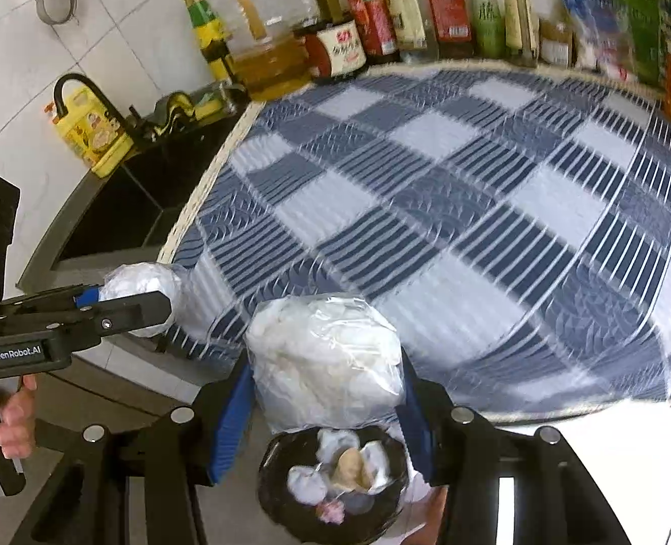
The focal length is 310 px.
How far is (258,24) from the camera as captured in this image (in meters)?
0.352

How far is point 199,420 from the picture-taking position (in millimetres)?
71

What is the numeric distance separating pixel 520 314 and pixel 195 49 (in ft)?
2.351

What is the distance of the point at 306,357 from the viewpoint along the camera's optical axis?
93 mm

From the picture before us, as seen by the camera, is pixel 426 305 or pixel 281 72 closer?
pixel 426 305

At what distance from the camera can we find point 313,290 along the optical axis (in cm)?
22.6

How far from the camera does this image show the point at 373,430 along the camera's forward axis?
0.493 m

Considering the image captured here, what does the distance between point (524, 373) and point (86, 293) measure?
321 millimetres

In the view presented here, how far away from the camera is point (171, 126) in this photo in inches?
20.96

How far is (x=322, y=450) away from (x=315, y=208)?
17.09 inches

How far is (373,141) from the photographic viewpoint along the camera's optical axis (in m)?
0.314

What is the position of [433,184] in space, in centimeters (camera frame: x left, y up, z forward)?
(-8.5, 7.7, 25.5)

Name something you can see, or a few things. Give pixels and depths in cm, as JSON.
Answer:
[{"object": "bin", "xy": [274, 500], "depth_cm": 42.6}, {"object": "similar bag", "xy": [323, 360], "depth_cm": 9.2}]

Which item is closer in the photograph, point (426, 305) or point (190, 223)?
point (426, 305)

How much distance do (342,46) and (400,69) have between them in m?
0.099

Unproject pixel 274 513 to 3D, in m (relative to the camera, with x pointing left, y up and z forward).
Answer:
(0.099, -0.413, 0.408)

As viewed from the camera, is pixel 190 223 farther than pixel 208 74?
No

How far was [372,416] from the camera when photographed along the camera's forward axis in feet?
0.308
